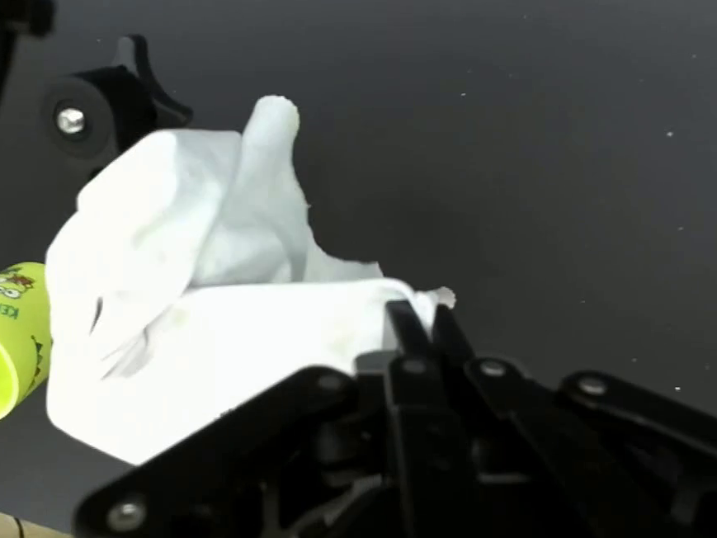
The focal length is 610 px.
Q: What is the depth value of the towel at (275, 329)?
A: Looks like 6.7 inches.
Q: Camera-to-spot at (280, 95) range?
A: Depth: 15.8 inches.
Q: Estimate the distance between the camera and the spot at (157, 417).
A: 6.6 inches, roughly.
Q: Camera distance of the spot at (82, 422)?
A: The spot at (82, 422) sits about 6.6 inches away.
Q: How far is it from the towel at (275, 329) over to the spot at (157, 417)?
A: Best guess: 1.7 inches.
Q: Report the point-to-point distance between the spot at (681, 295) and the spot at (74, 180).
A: Approximately 17.2 inches.
